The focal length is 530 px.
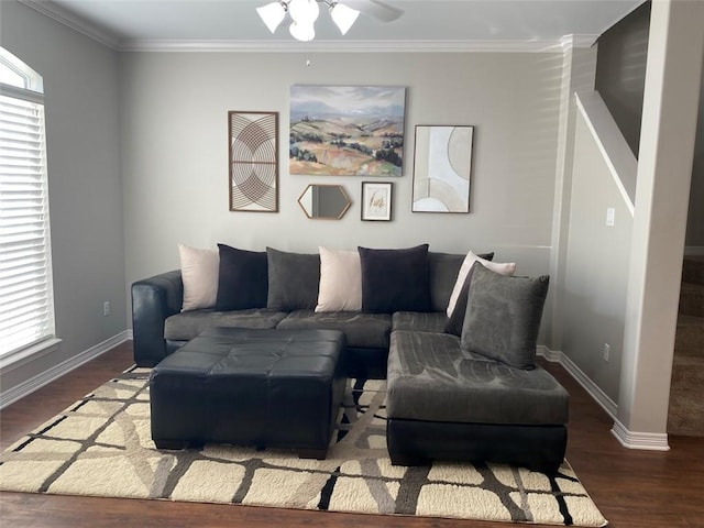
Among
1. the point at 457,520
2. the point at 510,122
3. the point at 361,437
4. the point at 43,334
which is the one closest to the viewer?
the point at 457,520

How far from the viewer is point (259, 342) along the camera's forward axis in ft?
10.4

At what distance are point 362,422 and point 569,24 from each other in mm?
3151

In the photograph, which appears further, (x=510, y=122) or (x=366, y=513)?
(x=510, y=122)

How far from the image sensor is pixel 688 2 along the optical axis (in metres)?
2.65

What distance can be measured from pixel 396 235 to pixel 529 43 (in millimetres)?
1875

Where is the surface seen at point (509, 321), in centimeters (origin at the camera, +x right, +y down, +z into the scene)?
(86, 31, 290)

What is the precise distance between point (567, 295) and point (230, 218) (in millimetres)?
2917

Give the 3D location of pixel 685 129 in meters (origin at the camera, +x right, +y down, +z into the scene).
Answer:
(1.71, -0.69, 2.73)

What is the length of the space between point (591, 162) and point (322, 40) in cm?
231

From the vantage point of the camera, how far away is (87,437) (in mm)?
2885

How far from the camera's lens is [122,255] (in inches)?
187

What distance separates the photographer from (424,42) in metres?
4.33

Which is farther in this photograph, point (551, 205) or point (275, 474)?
point (551, 205)

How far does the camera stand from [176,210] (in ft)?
15.5

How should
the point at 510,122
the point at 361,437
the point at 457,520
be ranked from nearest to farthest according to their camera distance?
the point at 457,520 < the point at 361,437 < the point at 510,122

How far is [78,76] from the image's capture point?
401cm

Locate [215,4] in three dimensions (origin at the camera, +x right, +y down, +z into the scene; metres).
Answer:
(-0.93, -1.75, 3.61)

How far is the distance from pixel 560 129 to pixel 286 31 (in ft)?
7.66

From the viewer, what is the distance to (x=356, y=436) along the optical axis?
296cm

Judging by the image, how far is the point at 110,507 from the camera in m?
2.29

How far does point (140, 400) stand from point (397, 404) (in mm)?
1775

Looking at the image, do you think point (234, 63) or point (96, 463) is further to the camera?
point (234, 63)
